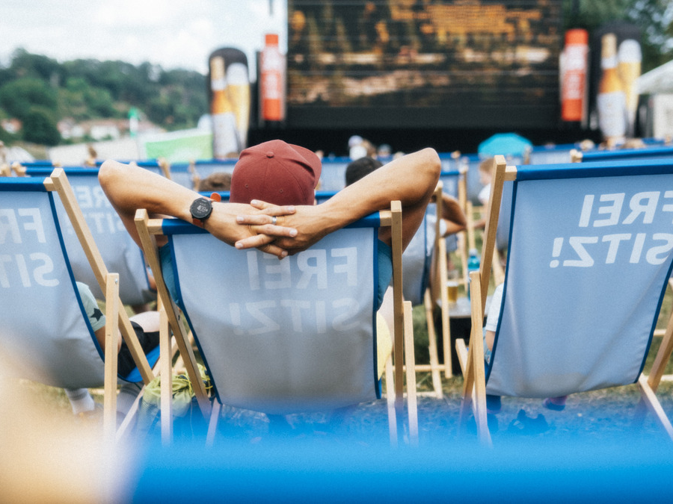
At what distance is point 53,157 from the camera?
54.7ft

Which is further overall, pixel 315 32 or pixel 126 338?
pixel 315 32

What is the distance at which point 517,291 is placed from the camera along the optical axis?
153 cm

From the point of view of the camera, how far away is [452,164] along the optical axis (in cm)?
498

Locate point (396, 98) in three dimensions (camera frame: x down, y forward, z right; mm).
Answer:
(-3354, 12525, 1317)

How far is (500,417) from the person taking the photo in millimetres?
2363

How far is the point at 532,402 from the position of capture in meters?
2.46

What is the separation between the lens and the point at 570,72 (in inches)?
465

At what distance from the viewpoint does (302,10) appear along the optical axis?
39.8 ft

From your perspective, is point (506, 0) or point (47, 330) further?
point (506, 0)

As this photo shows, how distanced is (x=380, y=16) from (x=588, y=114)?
5022 mm

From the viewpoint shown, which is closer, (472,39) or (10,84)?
(472,39)

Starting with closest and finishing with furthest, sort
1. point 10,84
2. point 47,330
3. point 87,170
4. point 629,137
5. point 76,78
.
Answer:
point 47,330
point 87,170
point 629,137
point 10,84
point 76,78

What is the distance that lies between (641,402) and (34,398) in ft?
8.07

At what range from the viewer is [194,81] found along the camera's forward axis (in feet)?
157

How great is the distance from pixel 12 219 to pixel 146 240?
19.4 inches

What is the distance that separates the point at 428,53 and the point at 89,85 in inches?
1409

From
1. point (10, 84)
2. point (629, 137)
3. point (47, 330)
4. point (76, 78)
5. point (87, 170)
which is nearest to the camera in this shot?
point (47, 330)

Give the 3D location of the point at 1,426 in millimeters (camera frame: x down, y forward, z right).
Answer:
(689, 2333, -1314)

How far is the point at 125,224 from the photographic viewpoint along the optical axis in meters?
1.56

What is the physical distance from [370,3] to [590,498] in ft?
42.7

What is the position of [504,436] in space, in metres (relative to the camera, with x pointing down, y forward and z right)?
(0.65, 2.02, 0.59)

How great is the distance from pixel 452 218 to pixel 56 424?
205 cm
